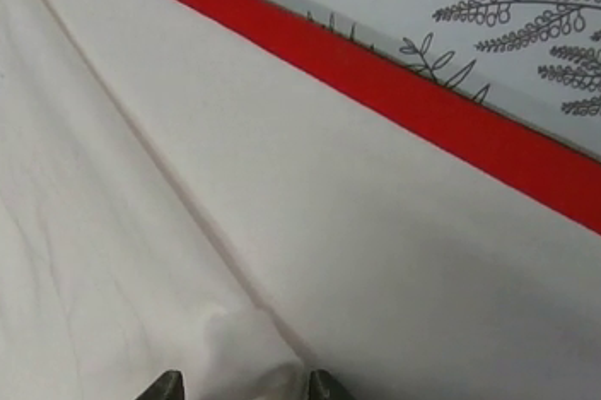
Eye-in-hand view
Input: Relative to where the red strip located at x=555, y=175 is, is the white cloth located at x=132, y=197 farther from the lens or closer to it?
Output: Farther
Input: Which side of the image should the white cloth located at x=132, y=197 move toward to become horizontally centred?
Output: Right
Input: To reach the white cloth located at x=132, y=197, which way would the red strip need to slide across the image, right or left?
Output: Left
